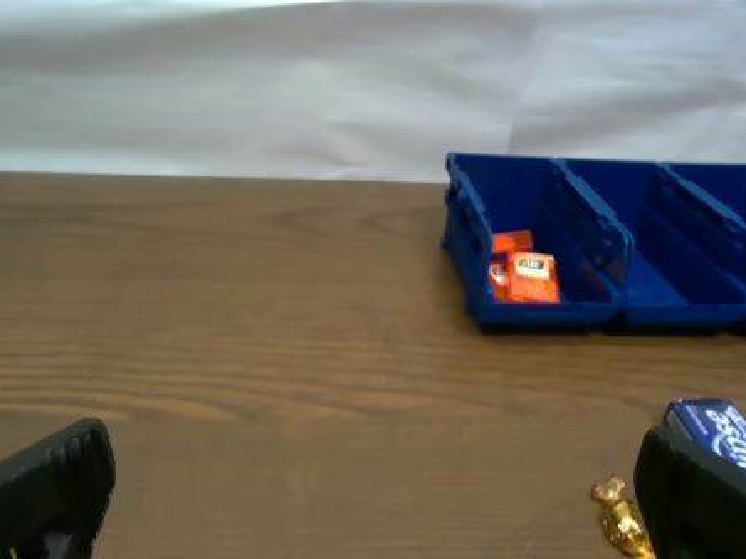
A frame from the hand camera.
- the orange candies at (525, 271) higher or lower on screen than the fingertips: higher
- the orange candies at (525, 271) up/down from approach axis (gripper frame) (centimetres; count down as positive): 11.9
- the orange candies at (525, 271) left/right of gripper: right
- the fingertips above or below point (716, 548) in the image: above
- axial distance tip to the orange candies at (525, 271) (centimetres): 30.0
